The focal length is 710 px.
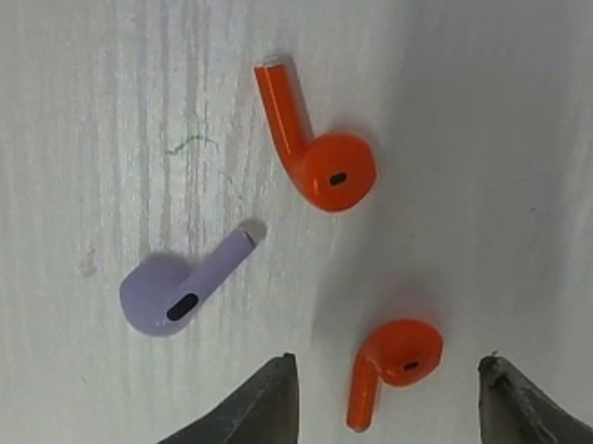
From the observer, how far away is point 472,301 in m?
0.153

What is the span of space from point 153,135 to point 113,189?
16 millimetres

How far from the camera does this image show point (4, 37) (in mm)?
153

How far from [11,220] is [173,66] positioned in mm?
52

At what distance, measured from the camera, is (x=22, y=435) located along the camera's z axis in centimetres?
18.5

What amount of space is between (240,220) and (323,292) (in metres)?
0.024

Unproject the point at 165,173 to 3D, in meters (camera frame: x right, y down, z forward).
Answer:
(-0.027, -0.010, 0.156)

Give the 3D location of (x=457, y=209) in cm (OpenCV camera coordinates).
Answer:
(3.4, -0.3, 14.7)

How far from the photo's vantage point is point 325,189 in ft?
0.458

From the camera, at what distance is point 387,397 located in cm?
16.4

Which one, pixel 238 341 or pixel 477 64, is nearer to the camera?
pixel 477 64

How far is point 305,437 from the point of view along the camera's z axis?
0.561ft

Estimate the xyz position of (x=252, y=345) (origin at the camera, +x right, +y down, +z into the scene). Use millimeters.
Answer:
(-10, 29, 165)

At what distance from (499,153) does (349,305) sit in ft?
0.154

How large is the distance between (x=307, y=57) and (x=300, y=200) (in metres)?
0.029

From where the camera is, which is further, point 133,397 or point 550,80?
point 133,397

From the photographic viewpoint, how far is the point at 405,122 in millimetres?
143

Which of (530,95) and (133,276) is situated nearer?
(530,95)

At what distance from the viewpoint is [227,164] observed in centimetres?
15.3

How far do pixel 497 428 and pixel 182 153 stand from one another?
85 mm

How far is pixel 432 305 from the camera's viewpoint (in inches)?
6.09
